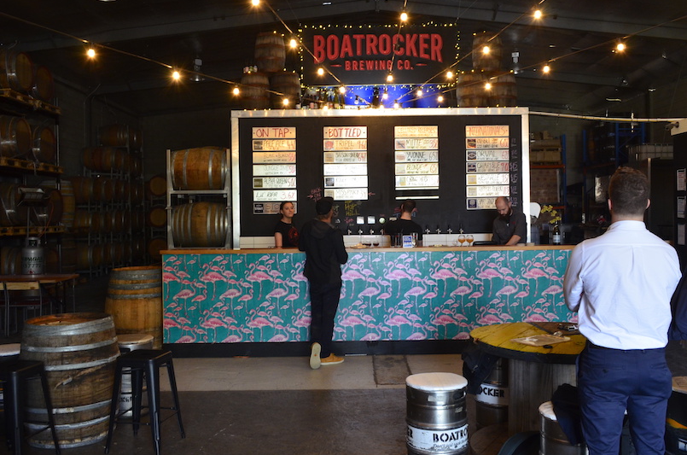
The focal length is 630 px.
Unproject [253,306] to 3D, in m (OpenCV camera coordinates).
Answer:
(-0.94, 0.83, 6.65)

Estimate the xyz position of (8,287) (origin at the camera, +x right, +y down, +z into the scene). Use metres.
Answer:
(-3.62, 0.64, 6.83)

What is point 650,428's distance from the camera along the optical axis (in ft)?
8.58

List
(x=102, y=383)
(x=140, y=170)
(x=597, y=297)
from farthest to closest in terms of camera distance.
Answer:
1. (x=140, y=170)
2. (x=102, y=383)
3. (x=597, y=297)

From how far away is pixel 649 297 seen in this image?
8.47 feet

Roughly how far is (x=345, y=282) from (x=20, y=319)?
5.69 metres

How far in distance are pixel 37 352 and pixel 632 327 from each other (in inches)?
140

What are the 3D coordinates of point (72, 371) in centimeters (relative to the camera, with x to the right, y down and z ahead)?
(-179, 95, 416)

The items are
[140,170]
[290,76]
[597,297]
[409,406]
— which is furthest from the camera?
[140,170]

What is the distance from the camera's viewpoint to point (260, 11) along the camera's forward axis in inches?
461

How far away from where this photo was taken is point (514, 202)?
28.8 feet

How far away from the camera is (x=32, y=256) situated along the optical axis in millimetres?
8939

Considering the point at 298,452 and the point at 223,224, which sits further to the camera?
the point at 223,224

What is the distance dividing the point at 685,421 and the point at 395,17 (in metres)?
11.8

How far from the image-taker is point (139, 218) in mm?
15903

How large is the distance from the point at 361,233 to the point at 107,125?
869 cm

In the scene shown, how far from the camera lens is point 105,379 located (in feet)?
14.2

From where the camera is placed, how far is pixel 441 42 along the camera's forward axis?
8.70m

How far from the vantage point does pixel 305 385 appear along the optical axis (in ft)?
18.6

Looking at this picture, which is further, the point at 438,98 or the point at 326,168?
the point at 438,98

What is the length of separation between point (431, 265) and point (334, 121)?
3.09 meters

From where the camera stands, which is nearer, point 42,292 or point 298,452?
point 298,452

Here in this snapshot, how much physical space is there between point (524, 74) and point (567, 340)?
552 inches
